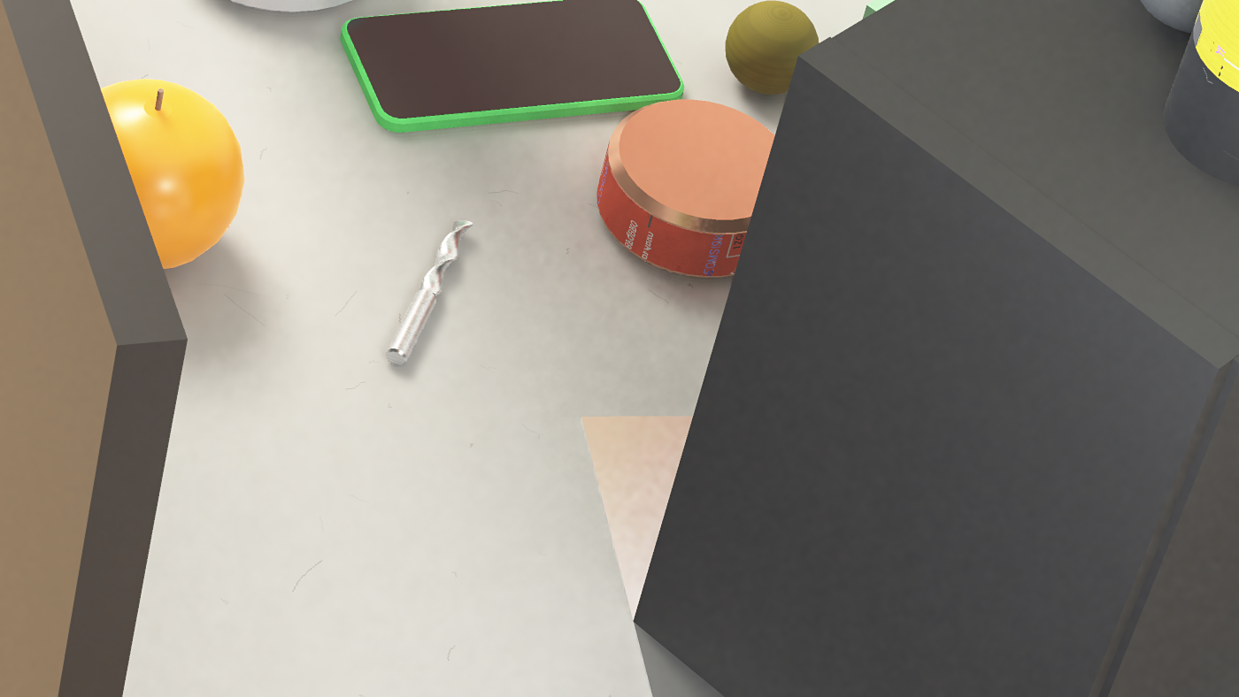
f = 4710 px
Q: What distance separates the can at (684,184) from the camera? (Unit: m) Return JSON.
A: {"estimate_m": 2.05}
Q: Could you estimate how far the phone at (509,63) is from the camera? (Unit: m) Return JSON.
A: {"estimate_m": 2.12}
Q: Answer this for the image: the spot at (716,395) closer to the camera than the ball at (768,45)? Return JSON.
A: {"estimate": true}
